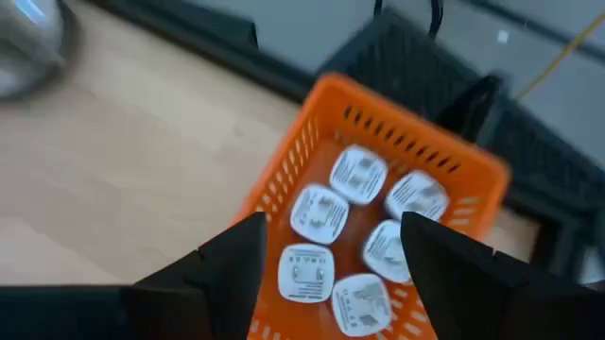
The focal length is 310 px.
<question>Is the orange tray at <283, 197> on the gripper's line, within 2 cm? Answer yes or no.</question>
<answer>No</answer>
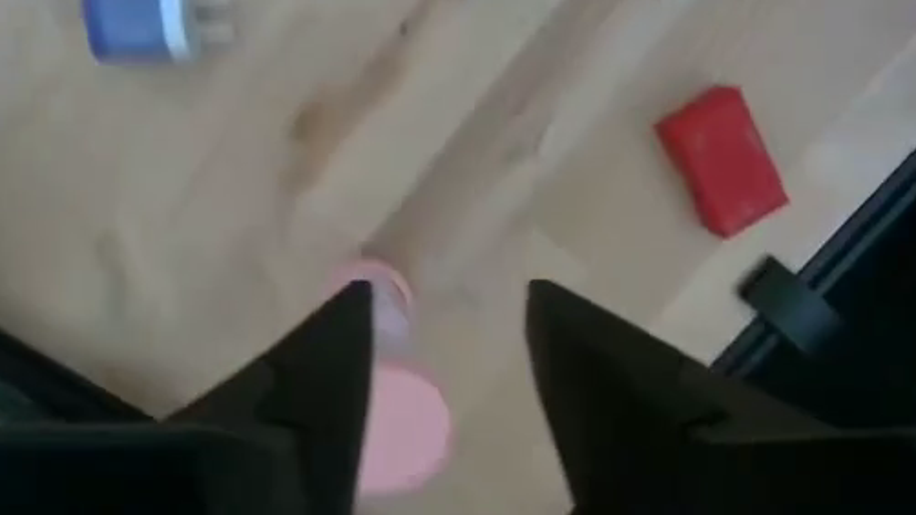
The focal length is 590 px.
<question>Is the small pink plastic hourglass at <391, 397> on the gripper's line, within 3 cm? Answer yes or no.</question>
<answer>No</answer>
